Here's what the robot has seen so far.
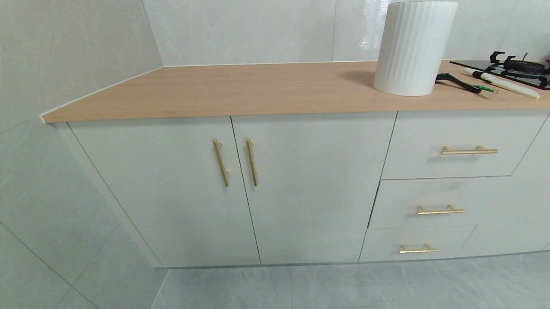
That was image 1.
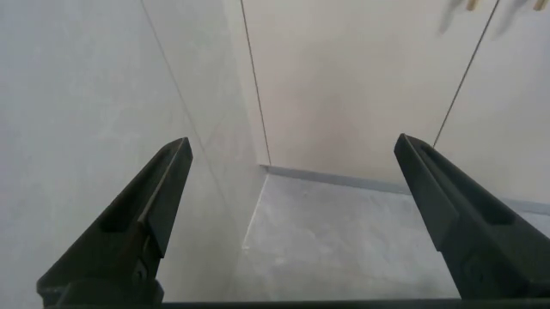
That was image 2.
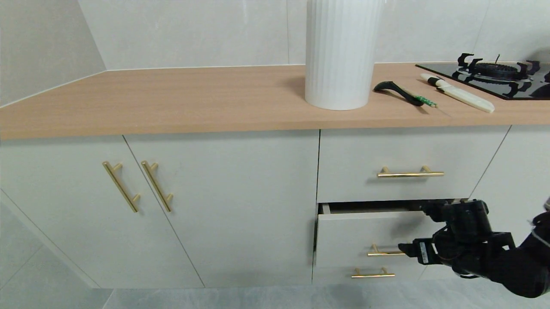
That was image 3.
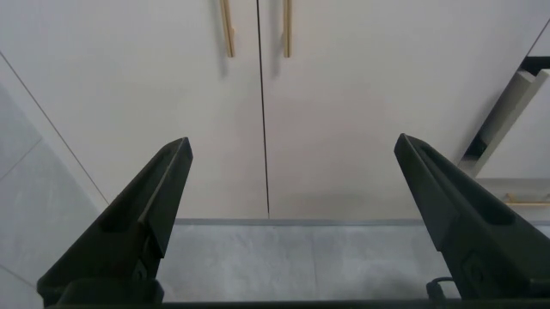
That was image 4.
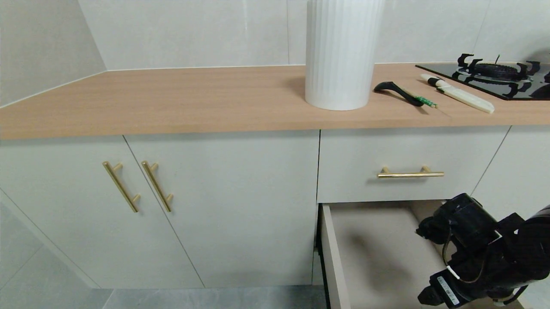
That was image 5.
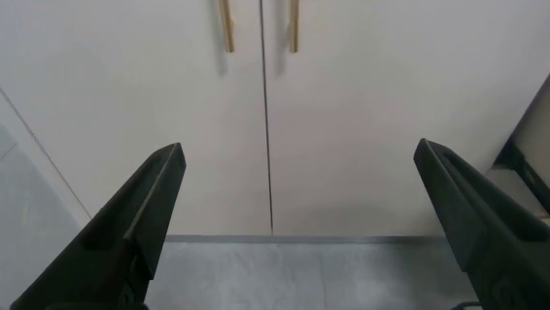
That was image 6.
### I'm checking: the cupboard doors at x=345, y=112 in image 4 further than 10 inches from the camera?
Yep

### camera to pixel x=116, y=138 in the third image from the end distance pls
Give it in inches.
Approximately 19.4 inches

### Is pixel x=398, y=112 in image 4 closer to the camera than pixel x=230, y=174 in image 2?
Yep

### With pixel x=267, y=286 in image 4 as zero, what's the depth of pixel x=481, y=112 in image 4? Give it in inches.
Approximately -8.7 inches

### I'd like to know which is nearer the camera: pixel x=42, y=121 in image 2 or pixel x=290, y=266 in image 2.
Pixel x=42, y=121 in image 2

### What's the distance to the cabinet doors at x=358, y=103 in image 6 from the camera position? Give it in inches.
Approximately 17.3 inches

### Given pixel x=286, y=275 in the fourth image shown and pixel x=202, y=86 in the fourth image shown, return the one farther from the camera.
Pixel x=286, y=275 in the fourth image shown

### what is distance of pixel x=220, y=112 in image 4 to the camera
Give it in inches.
Approximately 17.8 inches

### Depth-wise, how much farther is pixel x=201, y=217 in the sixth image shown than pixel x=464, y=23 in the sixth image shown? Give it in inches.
Approximately 9.7 inches

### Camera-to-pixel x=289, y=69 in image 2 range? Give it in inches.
Approximately 21.0 inches

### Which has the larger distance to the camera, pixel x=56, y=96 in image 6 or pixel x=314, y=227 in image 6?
Pixel x=314, y=227 in image 6

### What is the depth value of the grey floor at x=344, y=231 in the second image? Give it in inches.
Approximately 29.8 inches

